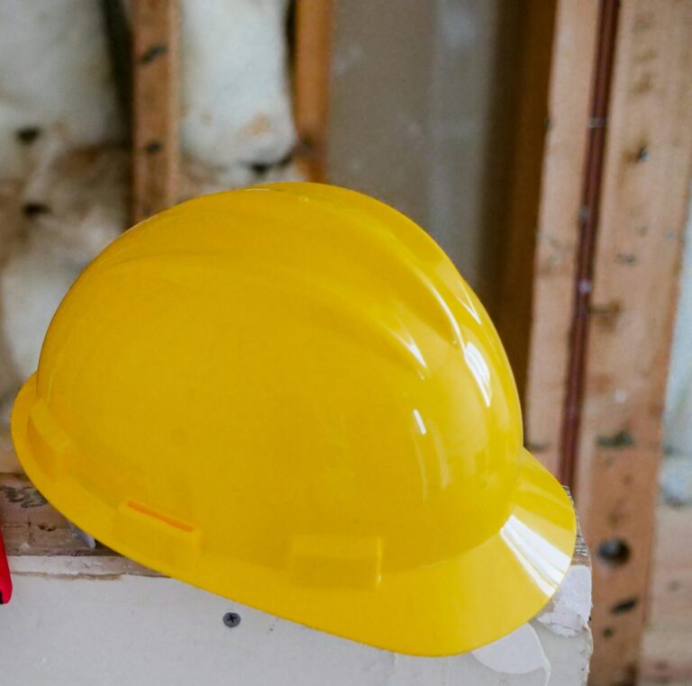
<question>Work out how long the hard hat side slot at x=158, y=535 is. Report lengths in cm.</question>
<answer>4.3 cm</answer>
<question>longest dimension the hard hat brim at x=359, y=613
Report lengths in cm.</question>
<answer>25.5 cm</answer>
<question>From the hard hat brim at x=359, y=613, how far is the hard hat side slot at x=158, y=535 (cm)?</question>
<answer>10.1 cm</answer>
